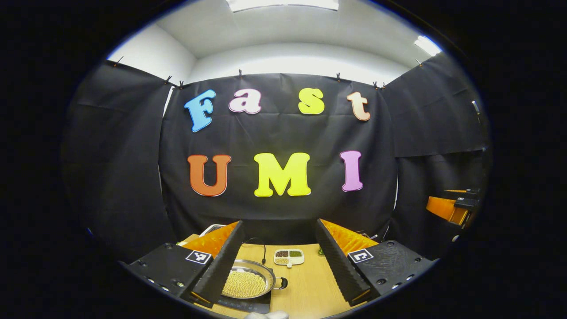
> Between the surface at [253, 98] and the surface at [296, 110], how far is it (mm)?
approximately 325 mm
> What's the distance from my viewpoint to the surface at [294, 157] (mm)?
approximately 893 mm
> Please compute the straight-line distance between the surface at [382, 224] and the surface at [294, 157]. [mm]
approximately 907 mm
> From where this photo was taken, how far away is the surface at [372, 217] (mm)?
approximately 796 mm
